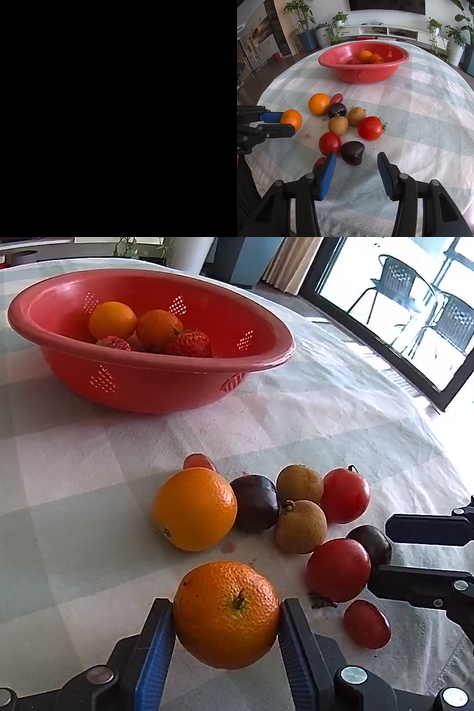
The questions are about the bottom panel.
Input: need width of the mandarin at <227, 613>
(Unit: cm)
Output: 3.6 cm
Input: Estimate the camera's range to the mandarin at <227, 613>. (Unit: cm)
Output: 10.6 cm
